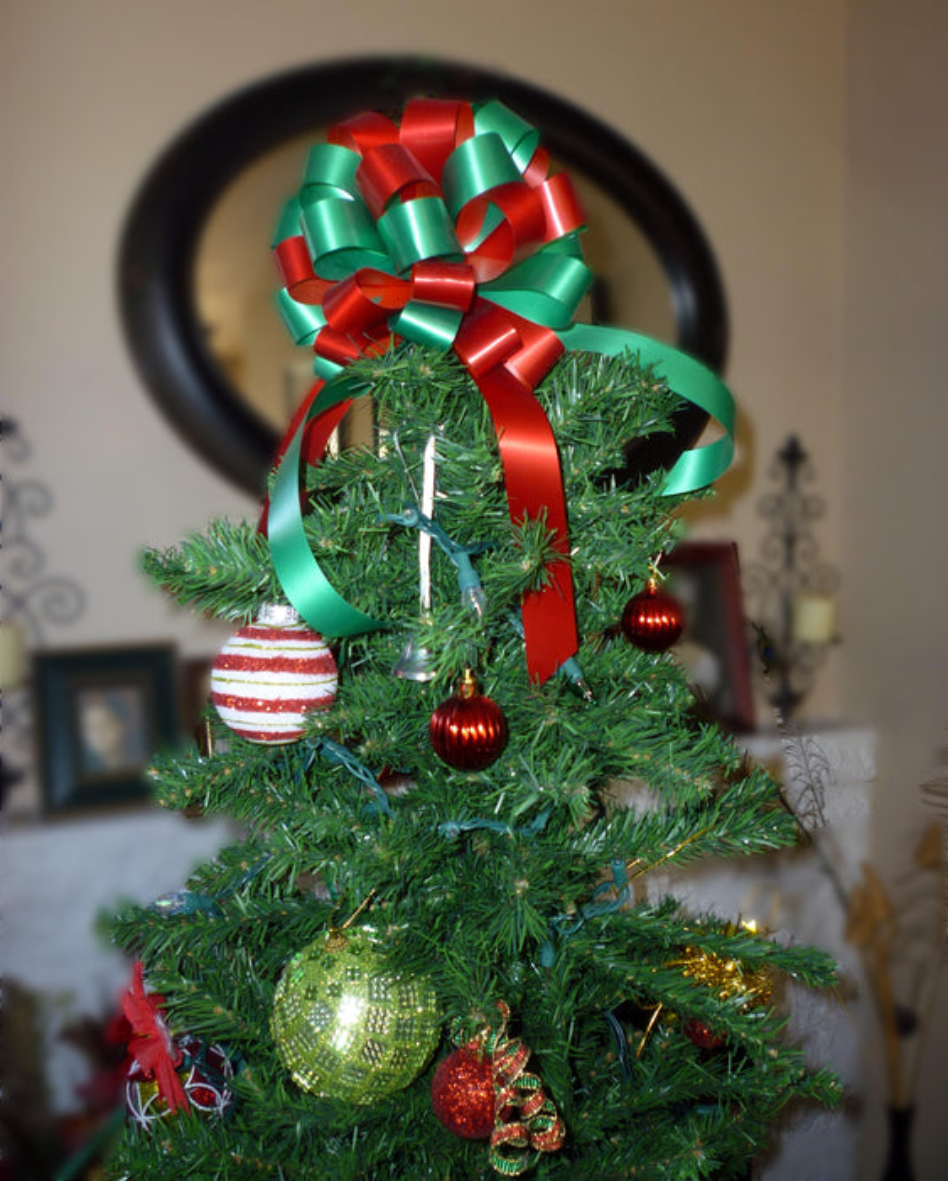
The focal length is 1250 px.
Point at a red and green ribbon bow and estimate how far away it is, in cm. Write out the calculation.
Location: (464, 292)
Endpoints: (409, 105), (535, 677)
Size in the image = √((535 - 409)² + (677 - 105)²) = 586 px
Physical size ≈ 35.2 cm
Depth = focal length × physical size / size in the image = 1250 × 35.2 / 586 = 75.1 cm
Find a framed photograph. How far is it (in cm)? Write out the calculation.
Location: (712, 628)
Endpoints: (695, 542), (734, 729)
Size in the image = √((734 - 695)² + (729 - 542)²) = 191 px
Physical size ≈ 26.7 cm
Depth = focal length × physical size / size in the image = 1250 × 26.7 / 191 = 174.7 cm
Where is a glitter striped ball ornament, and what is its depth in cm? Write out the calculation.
Location: (272, 677)
Endpoints: (242, 736), (301, 620)
Size in the image = √((301 - 242)² + (736 - 620)²) = 130 px
Physical size ≈ 7.6 cm
Depth = focal length × physical size / size in the image = 1250 × 7.6 / 130 = 73.1 cm
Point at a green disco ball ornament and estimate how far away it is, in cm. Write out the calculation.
Location: (353, 1019)
Endpoints: (296, 955), (407, 1085)
Size in the image = √((407 - 296)² + (1085 - 955)²) = 171 px
Physical size ≈ 9.8 cm
Depth = focal length × physical size / size in the image = 1250 × 9.8 / 171 = 71.6 cm
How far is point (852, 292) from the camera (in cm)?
188.2
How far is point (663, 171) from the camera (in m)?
1.79
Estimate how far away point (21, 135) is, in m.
1.40
